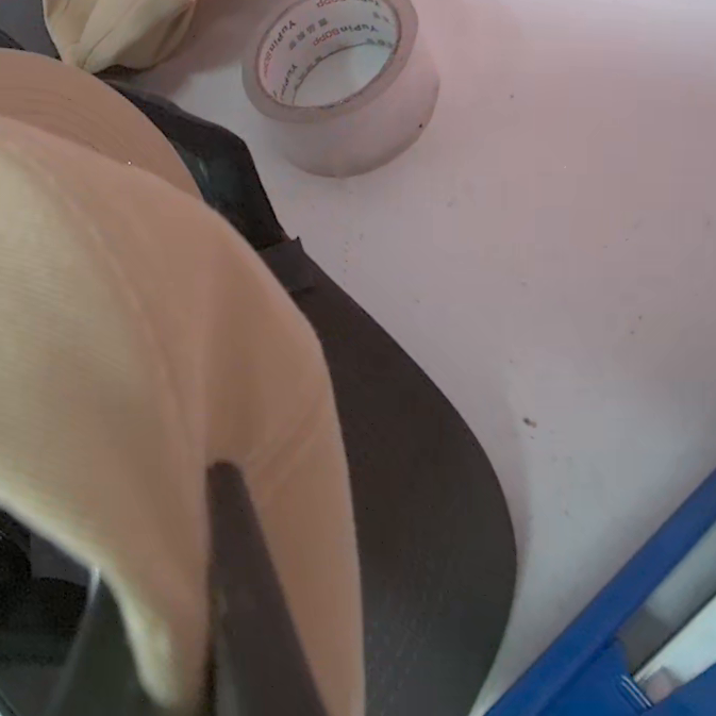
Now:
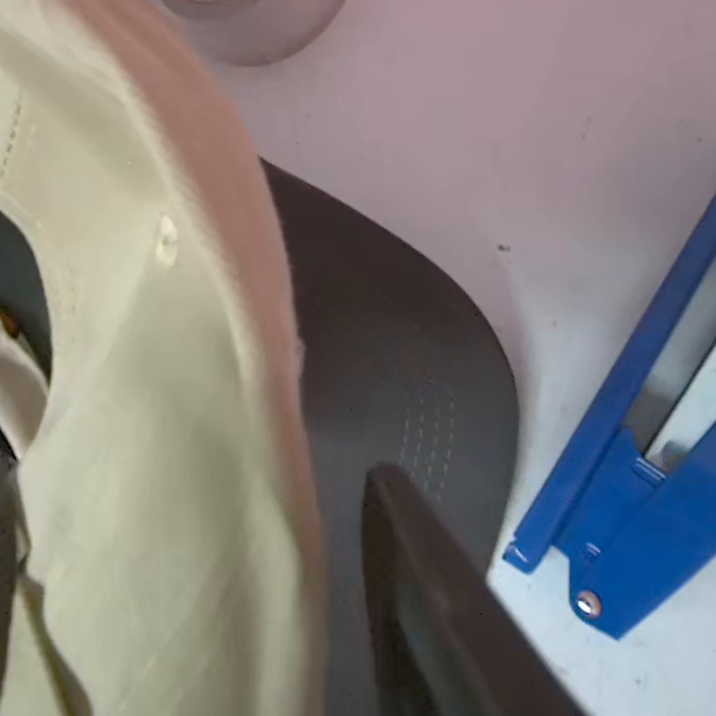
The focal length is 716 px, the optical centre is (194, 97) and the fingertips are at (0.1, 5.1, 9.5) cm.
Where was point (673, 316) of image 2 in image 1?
[688, 541]
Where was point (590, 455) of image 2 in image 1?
[577, 658]
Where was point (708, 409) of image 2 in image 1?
[709, 648]
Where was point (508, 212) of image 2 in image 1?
[541, 384]
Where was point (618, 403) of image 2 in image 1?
[614, 614]
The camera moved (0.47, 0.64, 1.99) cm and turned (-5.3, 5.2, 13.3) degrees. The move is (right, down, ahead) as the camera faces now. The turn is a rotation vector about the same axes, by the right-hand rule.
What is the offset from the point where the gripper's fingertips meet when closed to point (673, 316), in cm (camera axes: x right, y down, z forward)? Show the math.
In image 1: (688, 541)
Lens distortion: small, but non-square pixels can throw off triangulation
Depth by eye ≈ 21.9 cm
Right of the camera ≈ 14.7 cm
Down from the camera ≈ 6.3 cm
Offset = (right, down, depth) - fingertips = (14.7, 6.3, 21.9) - (0.1, 5.1, 9.5) = (14.6, 1.2, 12.4) cm
Between the fingers? no
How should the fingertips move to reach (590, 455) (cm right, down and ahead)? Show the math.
In image 1: (577, 658)
Lens distortion: small, but non-square pixels can throw off triangulation
Depth by eye ≈ 21.7 cm
Right of the camera ≈ 12.1 cm
Down from the camera ≈ 10.2 cm
Offset = (right, down, depth) - fingertips = (12.1, 10.2, 21.7) - (0.1, 5.1, 9.5) = (12.0, 5.1, 12.2) cm
Between the fingers? no
